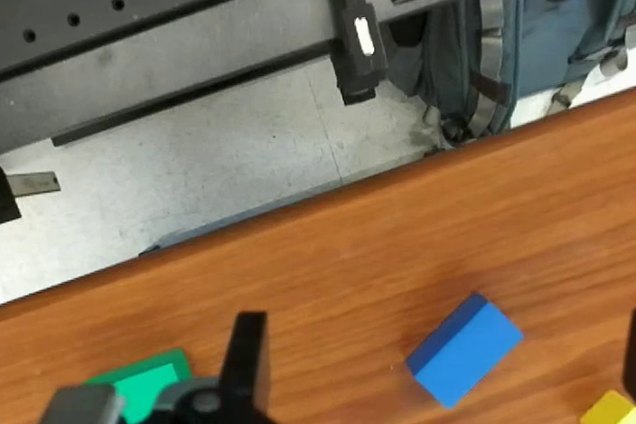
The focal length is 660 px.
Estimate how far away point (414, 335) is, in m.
0.390
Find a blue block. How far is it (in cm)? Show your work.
Location: (464, 349)
Edge pixels: (424, 388), (501, 311)
Apparent span = sqrt((501 - 424)**2 + (388 - 311)**2) = 109 px
Actual span ~ 6.0 cm
Distance = focal length * actual span / apparent span = 660 * 6.0 / 109 = 36.3 cm
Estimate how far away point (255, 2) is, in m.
0.356
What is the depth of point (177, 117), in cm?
106.2
